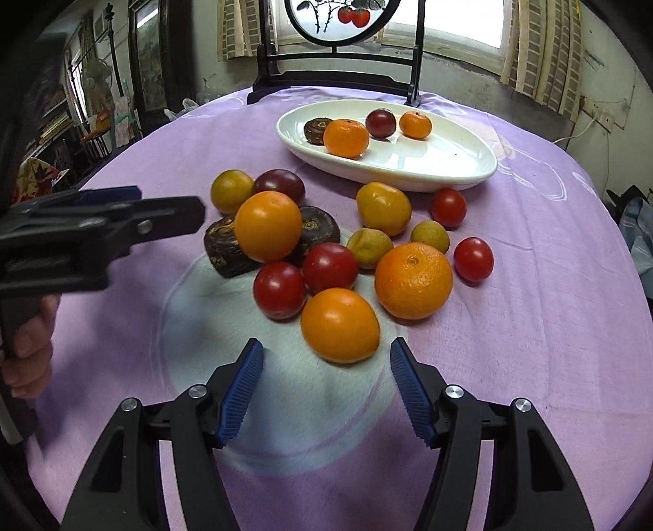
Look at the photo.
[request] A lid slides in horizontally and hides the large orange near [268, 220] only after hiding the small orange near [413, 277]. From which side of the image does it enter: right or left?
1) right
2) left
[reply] 1
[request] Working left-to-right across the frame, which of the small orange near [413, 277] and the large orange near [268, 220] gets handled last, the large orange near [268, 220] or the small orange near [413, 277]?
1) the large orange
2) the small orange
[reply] 2
